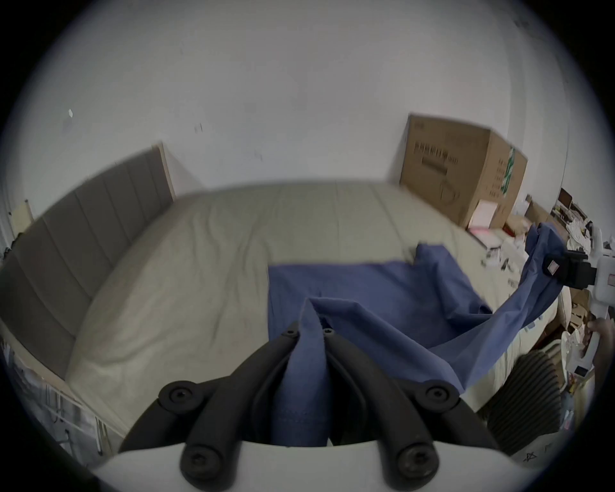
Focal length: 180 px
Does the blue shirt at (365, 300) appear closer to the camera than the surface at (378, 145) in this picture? yes
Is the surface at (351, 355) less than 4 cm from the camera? no
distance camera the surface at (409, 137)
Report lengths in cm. It's roughly 91.3 cm from the lens.
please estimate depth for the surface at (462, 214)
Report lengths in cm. About 63.5 cm.
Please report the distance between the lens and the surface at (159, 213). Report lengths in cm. I'd say 76.5 cm.
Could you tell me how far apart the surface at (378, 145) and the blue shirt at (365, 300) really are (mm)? Somewhere around 998 mm.
